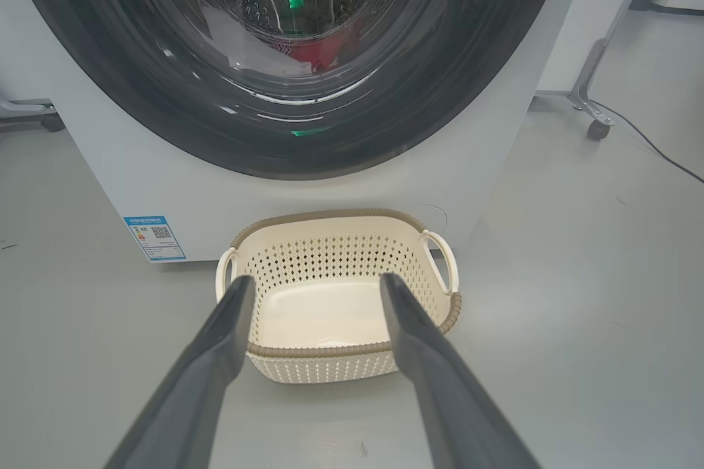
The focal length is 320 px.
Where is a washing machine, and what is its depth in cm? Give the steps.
Position in the image: (255, 108)
Endpoints: (68, 130), (517, 130)
Span in pixels = 517 - 68 = 449 px
Physical span ~ 45.7 cm
Distance = focal length * physical span / span in pixels = 320 * 45.7 / 449 = 32.6 cm
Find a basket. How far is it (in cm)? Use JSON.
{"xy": [316, 255], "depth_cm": 42.9}
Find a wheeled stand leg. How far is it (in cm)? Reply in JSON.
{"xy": [601, 125], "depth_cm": 76.1}
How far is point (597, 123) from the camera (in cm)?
76.9
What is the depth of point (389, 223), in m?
0.408
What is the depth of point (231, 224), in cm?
41.8
